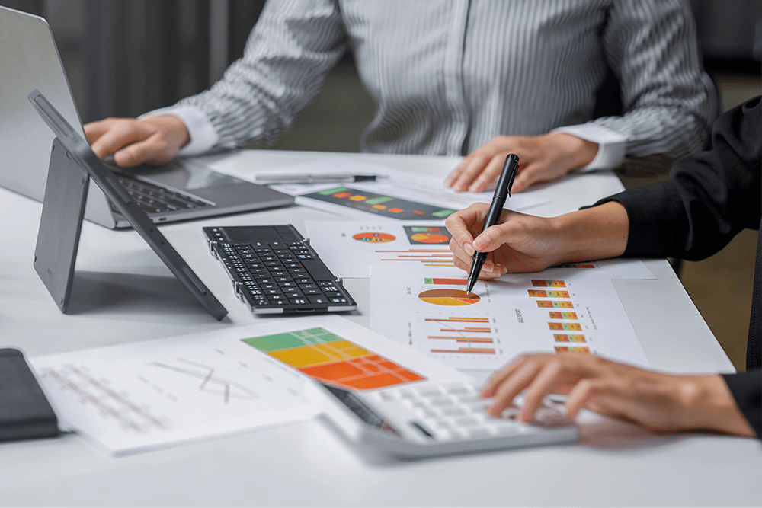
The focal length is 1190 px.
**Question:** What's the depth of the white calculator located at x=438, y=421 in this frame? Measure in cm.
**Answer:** Approx. 77.1 cm.

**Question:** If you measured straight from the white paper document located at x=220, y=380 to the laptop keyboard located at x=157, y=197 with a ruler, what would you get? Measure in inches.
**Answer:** Approx. 17.7 in.

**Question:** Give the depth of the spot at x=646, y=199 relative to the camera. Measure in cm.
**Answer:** Approx. 114.0 cm.

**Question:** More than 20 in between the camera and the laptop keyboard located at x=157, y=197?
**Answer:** Yes.

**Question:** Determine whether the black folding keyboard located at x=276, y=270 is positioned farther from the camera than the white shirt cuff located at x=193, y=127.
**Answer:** No.

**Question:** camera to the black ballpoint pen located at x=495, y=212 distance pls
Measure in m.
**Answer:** Approx. 1.049 m.

